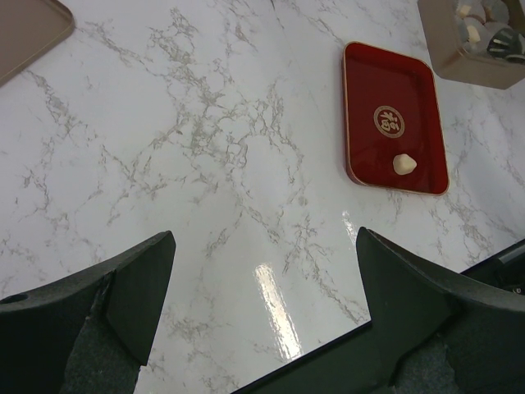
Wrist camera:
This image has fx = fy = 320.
**Question:** How far is it from the fingertips to the red tray near (390, 103)? [inches] No need to be exact. Answer in a sentence.
**Answer:** The red tray near (390, 103) sits 17 inches from the gripper's fingertips.

**Question:** Find the left/right offset of the gold emblem near (389, 121) relative to the tips of the gripper. [inches] No need to be exact. Answer in a sentence.
**Answer:** The side offset from the fingertips to the gold emblem near (389, 121) works out to 8 inches right.

**Question:** How far ahead, along the approach direction, is the gold emblem near (389, 121) from the gripper fingers? [inches] No need to be exact. Answer in a sentence.
**Answer:** Projected onto the approach axis, the distance from the fingertips to the gold emblem near (389, 121) comes to 13 inches.

